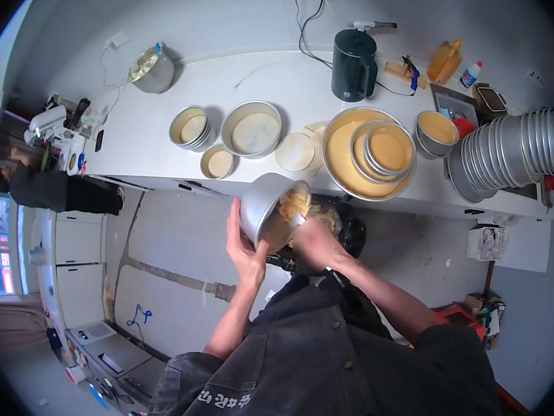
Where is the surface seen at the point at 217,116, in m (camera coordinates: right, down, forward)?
(-0.254, -0.389, 0.825)

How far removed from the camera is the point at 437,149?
55.7 centimetres

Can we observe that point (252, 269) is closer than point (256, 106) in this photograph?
Yes

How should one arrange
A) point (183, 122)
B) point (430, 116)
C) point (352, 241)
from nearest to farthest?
point (430, 116)
point (183, 122)
point (352, 241)

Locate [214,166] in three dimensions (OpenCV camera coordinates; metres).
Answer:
(-0.236, -0.154, 0.764)

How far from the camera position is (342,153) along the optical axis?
68.5cm

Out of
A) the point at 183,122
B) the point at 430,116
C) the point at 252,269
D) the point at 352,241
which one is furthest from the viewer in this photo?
the point at 352,241

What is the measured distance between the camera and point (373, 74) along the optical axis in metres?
0.48

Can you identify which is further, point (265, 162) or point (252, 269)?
point (265, 162)

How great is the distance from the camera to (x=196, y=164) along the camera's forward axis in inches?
36.21

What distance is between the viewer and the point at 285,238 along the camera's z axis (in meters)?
0.47

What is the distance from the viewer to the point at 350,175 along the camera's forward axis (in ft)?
2.23

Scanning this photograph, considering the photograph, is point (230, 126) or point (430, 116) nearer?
point (430, 116)

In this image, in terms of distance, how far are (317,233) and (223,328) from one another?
273 millimetres

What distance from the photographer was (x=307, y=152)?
69.5 cm

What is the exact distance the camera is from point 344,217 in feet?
2.94

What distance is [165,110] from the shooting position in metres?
0.90

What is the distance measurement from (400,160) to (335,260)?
1.412 ft

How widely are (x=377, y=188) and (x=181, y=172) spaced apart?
85.3cm

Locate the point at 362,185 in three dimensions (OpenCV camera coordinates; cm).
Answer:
(28.9, -7.6, 67.4)

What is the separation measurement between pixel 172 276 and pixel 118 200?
1.06m

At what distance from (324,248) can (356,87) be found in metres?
0.55

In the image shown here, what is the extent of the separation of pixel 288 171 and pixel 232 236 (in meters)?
0.41
